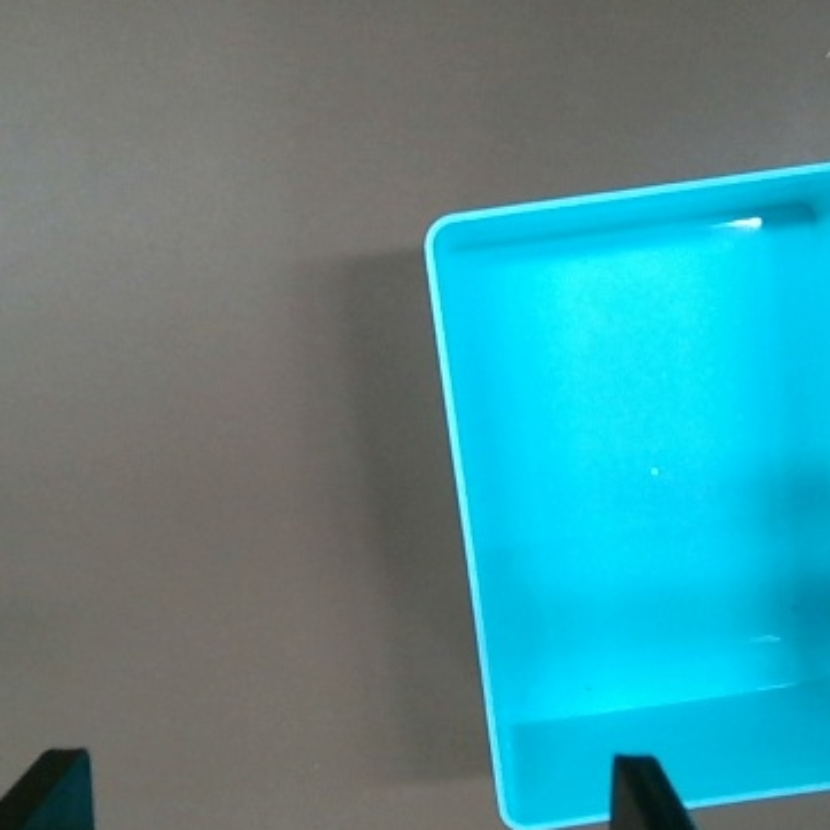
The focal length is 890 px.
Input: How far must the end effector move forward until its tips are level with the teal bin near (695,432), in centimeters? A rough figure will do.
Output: 36 cm.
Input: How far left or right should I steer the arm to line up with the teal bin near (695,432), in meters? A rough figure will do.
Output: 0.18 m right.
